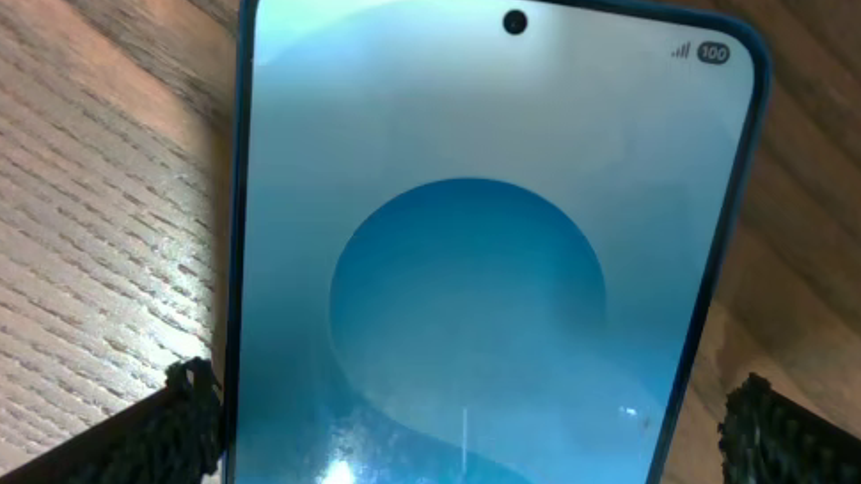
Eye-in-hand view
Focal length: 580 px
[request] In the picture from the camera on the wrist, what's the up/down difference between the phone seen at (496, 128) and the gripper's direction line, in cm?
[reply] up: 4.5
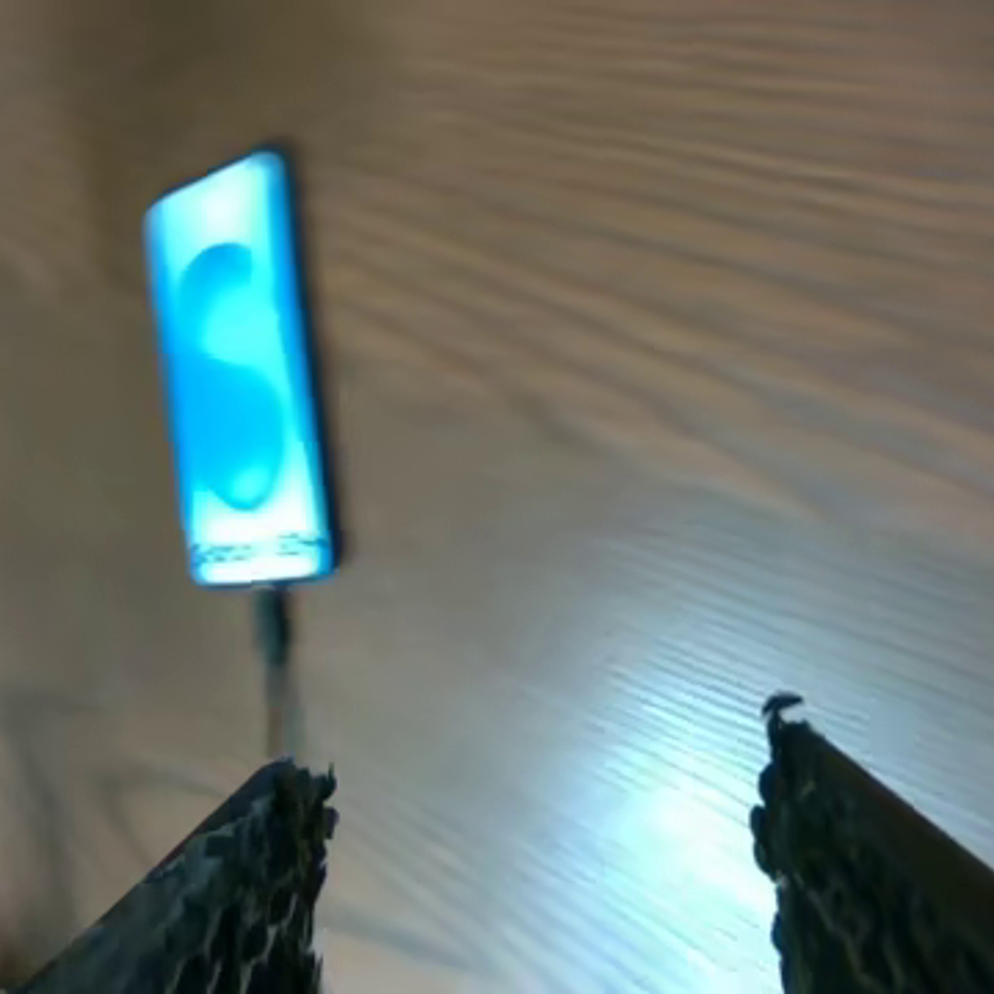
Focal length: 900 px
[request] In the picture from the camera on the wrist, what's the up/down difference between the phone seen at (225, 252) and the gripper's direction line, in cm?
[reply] up: 1.4
